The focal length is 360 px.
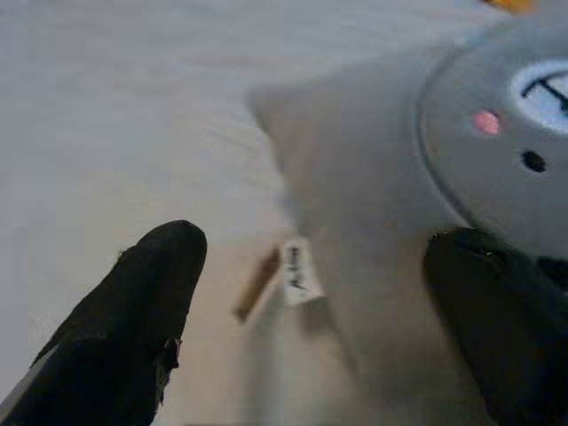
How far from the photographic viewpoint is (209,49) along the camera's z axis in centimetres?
41.6

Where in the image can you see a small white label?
(301,270)

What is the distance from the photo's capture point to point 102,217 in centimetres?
29.2

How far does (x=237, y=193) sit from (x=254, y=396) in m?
0.144

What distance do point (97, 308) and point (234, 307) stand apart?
6.63 inches

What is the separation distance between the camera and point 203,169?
12.01 inches

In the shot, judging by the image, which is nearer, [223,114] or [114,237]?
[114,237]

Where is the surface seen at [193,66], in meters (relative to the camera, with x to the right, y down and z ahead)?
(-0.103, -0.166, 0.401)

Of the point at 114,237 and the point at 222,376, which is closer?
the point at 222,376

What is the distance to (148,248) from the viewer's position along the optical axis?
0.264ft

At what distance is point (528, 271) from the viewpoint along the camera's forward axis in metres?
0.072

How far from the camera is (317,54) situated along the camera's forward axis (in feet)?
1.228

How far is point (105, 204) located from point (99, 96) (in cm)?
16.4

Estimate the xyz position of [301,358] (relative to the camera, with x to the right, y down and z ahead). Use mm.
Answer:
(9, 79, 202)

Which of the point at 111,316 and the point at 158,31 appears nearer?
the point at 111,316

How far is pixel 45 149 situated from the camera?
355mm

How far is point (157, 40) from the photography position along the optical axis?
17.67 inches

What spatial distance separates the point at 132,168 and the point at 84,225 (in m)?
0.064
